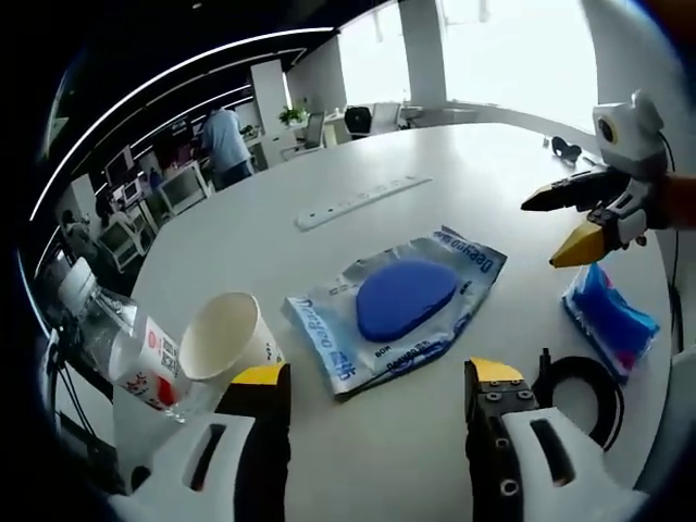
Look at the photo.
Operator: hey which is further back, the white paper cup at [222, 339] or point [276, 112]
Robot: point [276, 112]
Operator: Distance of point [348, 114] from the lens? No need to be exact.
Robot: approximately 2.1m
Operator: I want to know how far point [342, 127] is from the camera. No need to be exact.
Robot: approximately 2.9m
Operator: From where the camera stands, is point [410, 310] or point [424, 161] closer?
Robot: point [410, 310]
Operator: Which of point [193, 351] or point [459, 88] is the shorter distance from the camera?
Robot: point [193, 351]
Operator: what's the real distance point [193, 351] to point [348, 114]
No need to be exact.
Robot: approximately 2.6m
